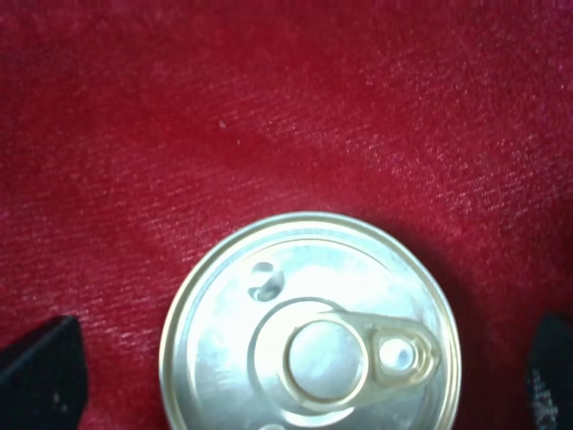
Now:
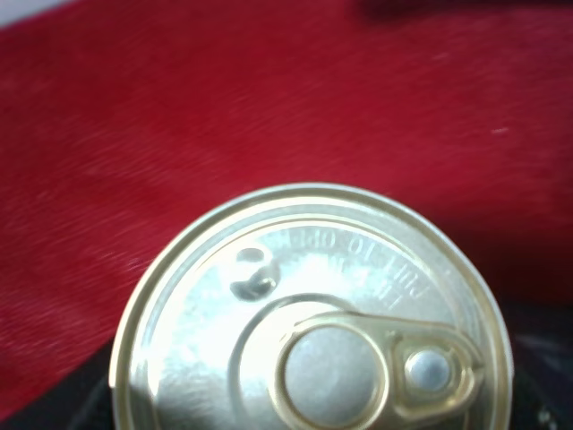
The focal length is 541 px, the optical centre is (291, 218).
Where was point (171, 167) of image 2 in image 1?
[319, 130]
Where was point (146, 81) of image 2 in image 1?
[294, 20]
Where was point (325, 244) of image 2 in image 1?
moved
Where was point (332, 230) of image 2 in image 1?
moved
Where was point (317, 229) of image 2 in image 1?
moved
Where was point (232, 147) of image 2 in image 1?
[397, 110]
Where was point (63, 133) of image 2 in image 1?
[188, 76]
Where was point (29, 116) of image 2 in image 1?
[147, 51]
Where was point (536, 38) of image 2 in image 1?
out of view
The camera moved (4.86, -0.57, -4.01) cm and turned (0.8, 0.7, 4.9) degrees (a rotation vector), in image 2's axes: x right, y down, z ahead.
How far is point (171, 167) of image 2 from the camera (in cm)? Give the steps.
Match in image 1: (319, 130)
Lens distortion: small
With the camera's turn undone = (319, 130) rotated by (-0.8, -0.7, -4.9) degrees = (305, 136)
Parallax in x = 305 − 171 = 134 px
Pixels from centre = 305 − 291 = 14 px
Depth = (focal length × move right − pixels from centre × move ahead) ÷ parallax = (541 × 4.86 − 14 × (-4.01)) ÷ 134 = (2629.26 − (-56.14)) ÷ 134 = 2685.4 ÷ 134 = 20.0 cm
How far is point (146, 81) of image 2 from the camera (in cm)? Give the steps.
Match in image 1: (294, 20)
Lens distortion: small
With the camera's turn undone = (294, 20) rotated by (-0.8, -0.7, -4.9) degrees = (271, 29)
Parallax in x = 271 − 146 = 125 px
Pixels from centre = 271 − 291 = -20 px
Depth = (focal length × move right − pixels from centre × move ahead) ÷ parallax = (541 × 4.86 − (-20) × (-4.01)) ÷ 125 = (2629.26 − 80.2) ÷ 125 = 2549.06 ÷ 125 = 20.4 cm
